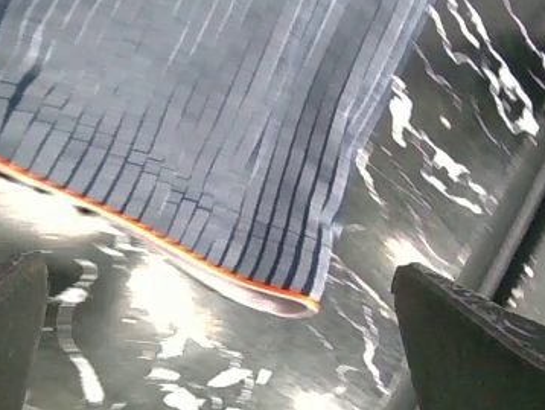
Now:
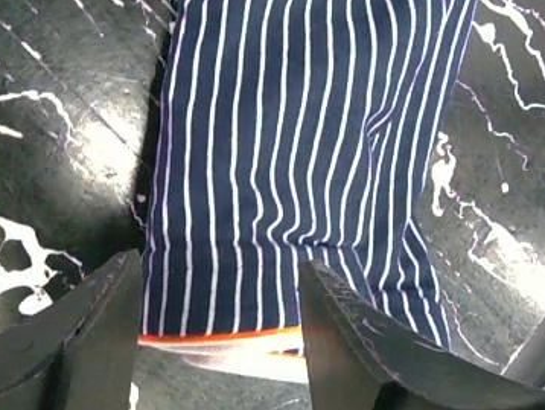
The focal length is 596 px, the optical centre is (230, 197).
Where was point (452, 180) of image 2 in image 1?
[411, 118]
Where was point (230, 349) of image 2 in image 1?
moved
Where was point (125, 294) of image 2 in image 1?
on the gripper
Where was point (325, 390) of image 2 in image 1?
on the gripper
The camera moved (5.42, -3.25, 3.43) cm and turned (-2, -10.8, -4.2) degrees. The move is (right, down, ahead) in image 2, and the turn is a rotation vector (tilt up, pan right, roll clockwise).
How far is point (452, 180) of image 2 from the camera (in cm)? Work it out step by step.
Same point in image 1: (411, 118)
Lens distortion: small
Without the rotation = (411, 118) rotated by (2, 10.8, 4.2) degrees = (551, 108)
Shift in x = 551 − 452 = 99 px
Pixels from centre = 551 − 230 = 321 px
Depth = (focal length × move right − pixels from centre × move ahead) / shift = (596 × 5.42 − 321 × 3.43) / 99 = (3230.32 − 1101.03) / 99 = 2129.29 / 99 = 21.5 cm
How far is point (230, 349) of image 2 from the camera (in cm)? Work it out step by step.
Same point in image 1: it moved, so can't triangulate
Estimated depth ≈ 16.9 cm
